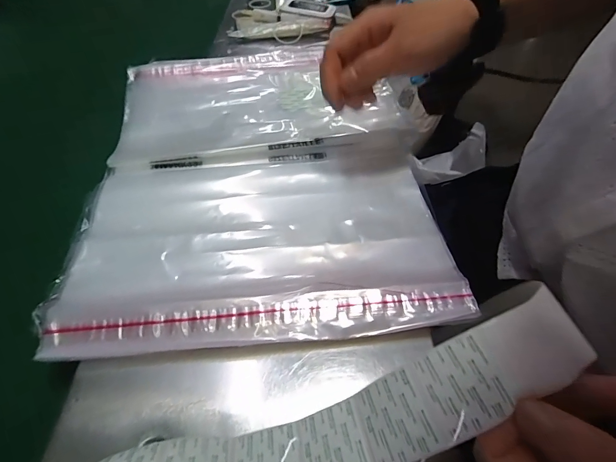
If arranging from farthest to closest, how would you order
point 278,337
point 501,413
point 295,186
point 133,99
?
point 133,99, point 295,186, point 278,337, point 501,413

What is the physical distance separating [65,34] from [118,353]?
0.909 meters

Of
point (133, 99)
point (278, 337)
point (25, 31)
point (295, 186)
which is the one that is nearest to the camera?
point (278, 337)

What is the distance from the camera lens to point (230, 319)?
0.235m

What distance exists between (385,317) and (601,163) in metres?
0.153

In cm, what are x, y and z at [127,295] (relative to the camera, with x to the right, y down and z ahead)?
(-13.2, 4.7, 25.1)

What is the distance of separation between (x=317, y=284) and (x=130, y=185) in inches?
8.09

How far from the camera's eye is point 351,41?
274 mm

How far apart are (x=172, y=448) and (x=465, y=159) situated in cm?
99.2

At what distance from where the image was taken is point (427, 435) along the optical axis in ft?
0.526

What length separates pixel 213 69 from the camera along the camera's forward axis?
44.9 centimetres

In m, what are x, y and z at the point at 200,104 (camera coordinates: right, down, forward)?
(-0.129, -0.151, 0.410)

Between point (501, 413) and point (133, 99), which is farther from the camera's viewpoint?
point (133, 99)

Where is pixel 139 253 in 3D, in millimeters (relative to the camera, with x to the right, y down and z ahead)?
(-136, 18, 278)

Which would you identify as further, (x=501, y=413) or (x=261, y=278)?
(x=261, y=278)

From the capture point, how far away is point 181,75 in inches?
17.59

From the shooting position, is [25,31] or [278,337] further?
[25,31]

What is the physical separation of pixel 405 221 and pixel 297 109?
0.197 metres

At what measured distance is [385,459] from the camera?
16.5cm

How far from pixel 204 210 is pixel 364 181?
15.4 centimetres

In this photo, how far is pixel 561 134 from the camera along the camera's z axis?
213 millimetres

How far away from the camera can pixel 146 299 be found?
0.811 ft

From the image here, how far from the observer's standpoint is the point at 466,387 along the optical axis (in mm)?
162
